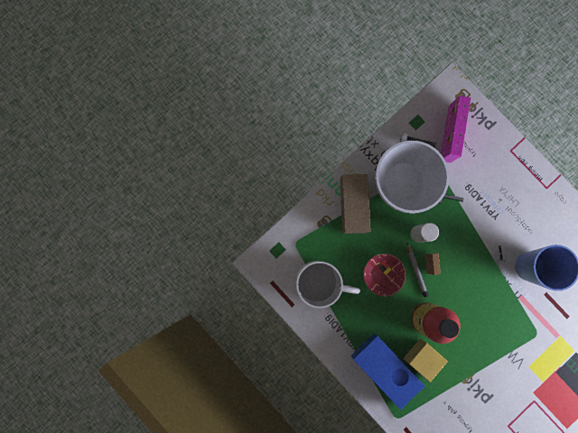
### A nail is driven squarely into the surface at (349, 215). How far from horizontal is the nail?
about 90 deg

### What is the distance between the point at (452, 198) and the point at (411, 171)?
about 3.7 inches

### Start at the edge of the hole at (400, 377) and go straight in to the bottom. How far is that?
about 0.3 inches

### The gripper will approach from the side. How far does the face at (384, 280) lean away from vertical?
about 89 deg

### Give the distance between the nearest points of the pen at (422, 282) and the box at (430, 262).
about 0.5 inches

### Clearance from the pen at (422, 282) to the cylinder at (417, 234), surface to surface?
about 0.5 inches

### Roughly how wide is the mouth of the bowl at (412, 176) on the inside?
about 4.9 inches

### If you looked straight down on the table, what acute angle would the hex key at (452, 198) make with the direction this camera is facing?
about 78 deg

